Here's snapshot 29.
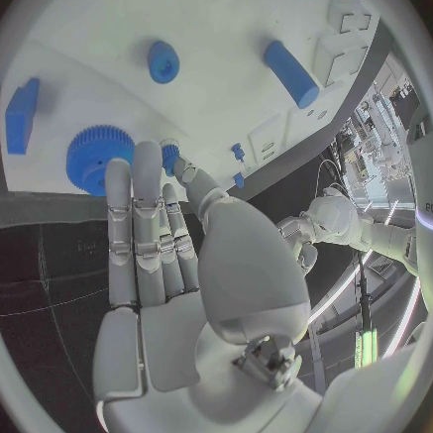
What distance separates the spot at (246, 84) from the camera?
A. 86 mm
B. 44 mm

A. 86 mm

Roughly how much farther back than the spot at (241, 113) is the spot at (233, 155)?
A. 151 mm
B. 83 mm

B. 83 mm

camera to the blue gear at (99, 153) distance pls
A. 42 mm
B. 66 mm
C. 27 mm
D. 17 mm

B. 66 mm

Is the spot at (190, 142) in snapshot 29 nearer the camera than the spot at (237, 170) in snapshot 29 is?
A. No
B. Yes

B. Yes

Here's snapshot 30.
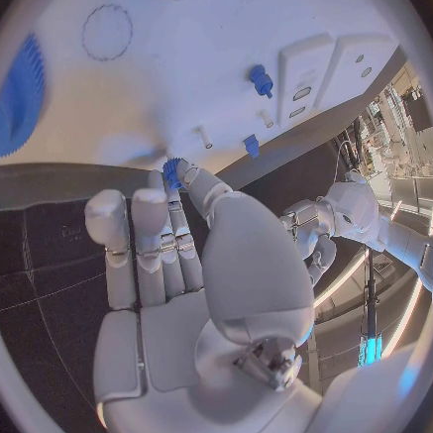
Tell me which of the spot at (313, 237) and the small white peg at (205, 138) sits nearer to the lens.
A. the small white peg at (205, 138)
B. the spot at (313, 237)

A. the small white peg at (205, 138)

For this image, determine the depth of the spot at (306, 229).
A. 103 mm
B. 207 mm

B. 207 mm

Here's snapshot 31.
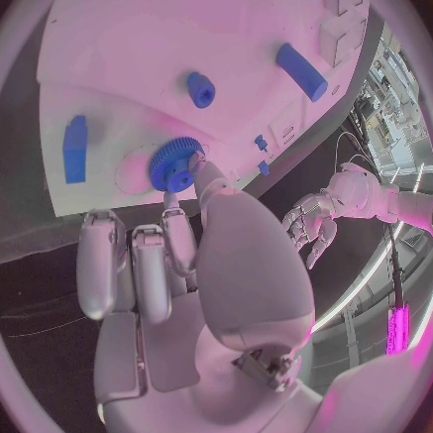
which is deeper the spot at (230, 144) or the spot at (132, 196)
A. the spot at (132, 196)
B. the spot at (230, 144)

B. the spot at (230, 144)

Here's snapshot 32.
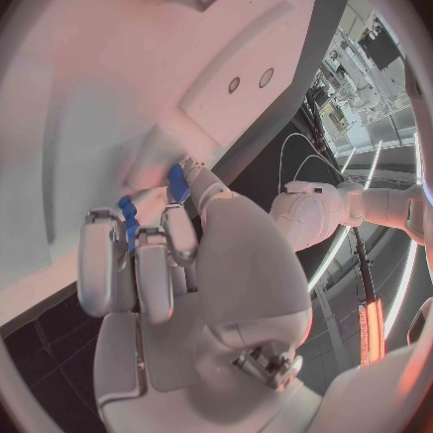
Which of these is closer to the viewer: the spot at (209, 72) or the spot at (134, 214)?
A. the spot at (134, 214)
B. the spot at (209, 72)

B. the spot at (209, 72)

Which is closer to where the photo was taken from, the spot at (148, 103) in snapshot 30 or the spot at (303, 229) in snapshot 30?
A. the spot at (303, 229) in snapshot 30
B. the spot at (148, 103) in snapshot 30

B. the spot at (148, 103) in snapshot 30

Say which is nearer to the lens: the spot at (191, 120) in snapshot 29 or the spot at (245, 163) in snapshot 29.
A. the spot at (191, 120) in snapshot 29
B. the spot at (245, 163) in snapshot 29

A. the spot at (191, 120) in snapshot 29

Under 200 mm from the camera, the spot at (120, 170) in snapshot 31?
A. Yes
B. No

A. Yes

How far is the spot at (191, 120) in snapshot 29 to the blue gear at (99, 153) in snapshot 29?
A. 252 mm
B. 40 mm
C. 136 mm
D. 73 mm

D. 73 mm

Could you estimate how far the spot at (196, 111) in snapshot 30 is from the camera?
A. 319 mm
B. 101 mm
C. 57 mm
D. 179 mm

B. 101 mm

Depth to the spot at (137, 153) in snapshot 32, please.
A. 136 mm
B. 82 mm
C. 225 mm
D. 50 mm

B. 82 mm

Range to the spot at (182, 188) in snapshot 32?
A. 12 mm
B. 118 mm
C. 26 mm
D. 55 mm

B. 118 mm

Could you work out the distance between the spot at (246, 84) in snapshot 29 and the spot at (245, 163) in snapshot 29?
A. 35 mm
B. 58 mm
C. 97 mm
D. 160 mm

D. 160 mm

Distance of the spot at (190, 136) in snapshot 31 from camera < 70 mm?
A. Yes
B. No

B. No

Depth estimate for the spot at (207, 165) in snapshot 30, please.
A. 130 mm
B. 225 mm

B. 225 mm

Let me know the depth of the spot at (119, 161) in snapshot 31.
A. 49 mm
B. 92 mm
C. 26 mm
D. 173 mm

B. 92 mm

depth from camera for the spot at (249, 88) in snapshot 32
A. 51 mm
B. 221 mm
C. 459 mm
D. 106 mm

D. 106 mm

